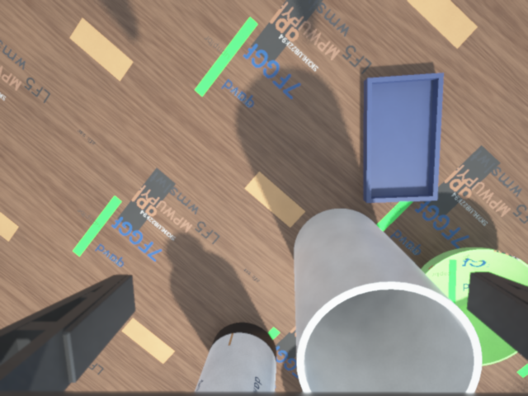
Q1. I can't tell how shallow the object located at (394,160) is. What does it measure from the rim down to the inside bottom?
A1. around 8 mm

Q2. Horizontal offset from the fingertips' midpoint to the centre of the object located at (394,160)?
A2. around 88 mm

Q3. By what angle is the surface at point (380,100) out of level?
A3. around 0°

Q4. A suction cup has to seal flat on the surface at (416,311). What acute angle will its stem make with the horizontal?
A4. around 0°

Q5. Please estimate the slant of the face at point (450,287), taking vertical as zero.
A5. around 90°

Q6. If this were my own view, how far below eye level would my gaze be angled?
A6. around 78°

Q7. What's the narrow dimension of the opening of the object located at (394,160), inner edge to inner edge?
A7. around 43 mm

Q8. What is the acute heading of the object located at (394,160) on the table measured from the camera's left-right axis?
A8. around 87°

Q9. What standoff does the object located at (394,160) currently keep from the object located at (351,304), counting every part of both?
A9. around 10 mm

